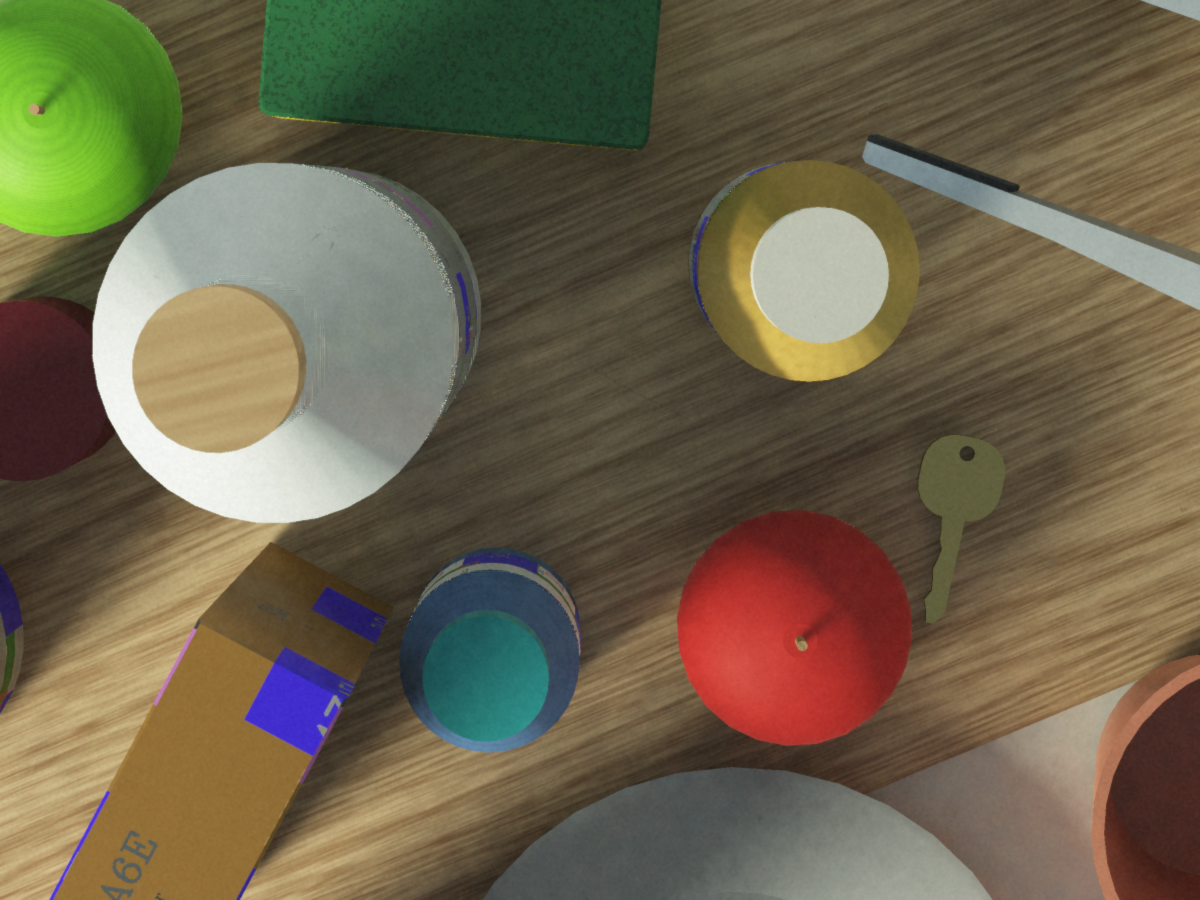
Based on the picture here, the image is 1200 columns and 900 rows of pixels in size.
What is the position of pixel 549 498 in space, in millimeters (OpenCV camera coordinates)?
(-13, 13, 958)

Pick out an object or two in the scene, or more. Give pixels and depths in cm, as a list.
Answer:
- bottle [804, 269]: 80.6 cm

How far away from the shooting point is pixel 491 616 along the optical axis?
86.5 centimetres

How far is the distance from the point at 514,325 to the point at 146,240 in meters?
0.211

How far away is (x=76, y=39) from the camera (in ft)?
2.944

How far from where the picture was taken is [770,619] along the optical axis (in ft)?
2.971

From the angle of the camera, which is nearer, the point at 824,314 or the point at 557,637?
the point at 824,314

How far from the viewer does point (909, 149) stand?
0.831 meters

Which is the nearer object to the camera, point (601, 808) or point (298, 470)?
point (298, 470)

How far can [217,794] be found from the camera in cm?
78.8

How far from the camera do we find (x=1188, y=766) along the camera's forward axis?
95.9 centimetres

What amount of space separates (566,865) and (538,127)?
7.56 inches

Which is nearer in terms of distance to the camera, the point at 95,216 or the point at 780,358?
the point at 780,358

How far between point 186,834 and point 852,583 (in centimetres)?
20.0

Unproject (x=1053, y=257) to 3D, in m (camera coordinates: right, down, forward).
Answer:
(0.118, -0.050, 0.954)

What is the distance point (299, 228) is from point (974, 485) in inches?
10.73

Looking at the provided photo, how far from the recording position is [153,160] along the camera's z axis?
2.987 feet

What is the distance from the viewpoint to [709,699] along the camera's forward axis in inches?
36.32
